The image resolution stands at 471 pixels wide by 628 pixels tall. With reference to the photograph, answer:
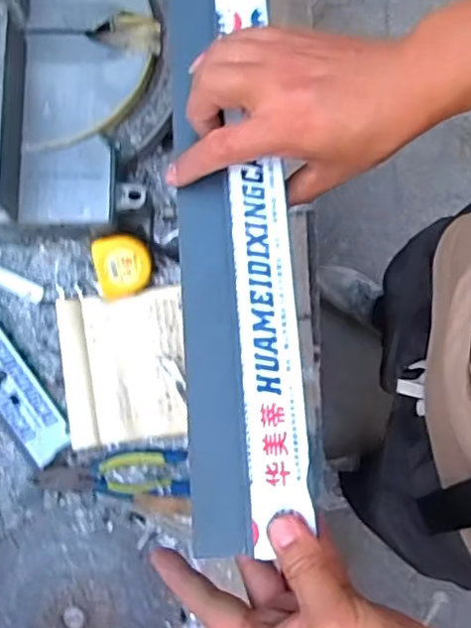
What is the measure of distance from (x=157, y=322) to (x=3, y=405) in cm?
20.4

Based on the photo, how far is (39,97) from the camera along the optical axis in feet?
2.351

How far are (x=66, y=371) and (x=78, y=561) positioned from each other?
21.9 centimetres

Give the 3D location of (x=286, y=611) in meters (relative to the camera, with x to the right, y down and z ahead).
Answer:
(0.031, 0.180, 0.377)

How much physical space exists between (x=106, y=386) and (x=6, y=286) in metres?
0.181

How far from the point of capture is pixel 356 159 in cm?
40.4

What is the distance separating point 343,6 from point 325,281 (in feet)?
2.491

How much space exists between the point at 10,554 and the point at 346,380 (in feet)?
2.920

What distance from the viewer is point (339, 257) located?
146.1 cm

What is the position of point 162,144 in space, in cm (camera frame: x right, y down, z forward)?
(-9.2, -21.4, 76.7)

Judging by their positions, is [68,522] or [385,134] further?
[68,522]

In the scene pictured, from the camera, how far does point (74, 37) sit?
28.51 inches

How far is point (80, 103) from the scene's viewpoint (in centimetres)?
71.8

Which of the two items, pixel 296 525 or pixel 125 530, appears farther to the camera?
pixel 125 530

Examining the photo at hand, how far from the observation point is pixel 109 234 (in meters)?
0.715

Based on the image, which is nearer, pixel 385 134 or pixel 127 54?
pixel 385 134

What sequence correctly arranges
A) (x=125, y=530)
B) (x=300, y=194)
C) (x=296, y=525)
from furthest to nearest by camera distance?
(x=125, y=530), (x=300, y=194), (x=296, y=525)

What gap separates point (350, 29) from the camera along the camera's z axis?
1.594 m

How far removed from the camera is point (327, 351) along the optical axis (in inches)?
57.20

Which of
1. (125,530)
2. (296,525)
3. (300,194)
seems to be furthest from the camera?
(125,530)

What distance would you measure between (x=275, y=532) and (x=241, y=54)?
29.9 cm

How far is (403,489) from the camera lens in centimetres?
67.9

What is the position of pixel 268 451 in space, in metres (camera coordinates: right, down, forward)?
(0.020, 0.085, 0.383)
